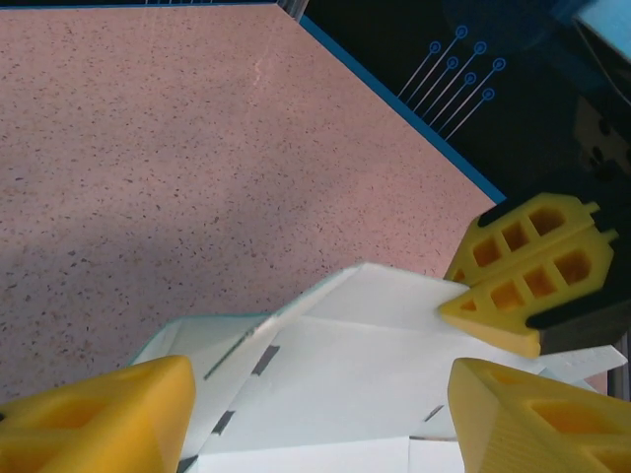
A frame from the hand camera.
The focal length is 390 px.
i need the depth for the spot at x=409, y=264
0.406m.

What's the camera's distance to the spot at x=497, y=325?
0.136m.

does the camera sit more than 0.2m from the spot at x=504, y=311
No.

